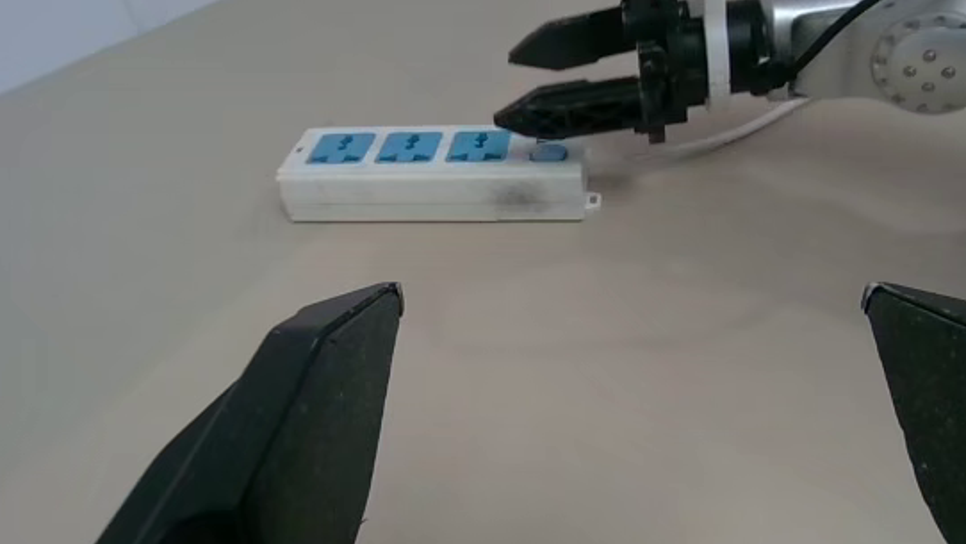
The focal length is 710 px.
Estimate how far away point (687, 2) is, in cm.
34.3
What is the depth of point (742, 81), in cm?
34.6
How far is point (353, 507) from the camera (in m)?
0.08
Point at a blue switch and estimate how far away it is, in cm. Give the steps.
Position in the image: (337, 147)
Edge pixels: (316, 148), (369, 148)
Apparent span = 369 - 316 = 53 px
Real span ≈ 3.2 cm
Distance from the camera = focal length * real span / apparent span = 710 * 3.2 / 53 = 42.9 cm
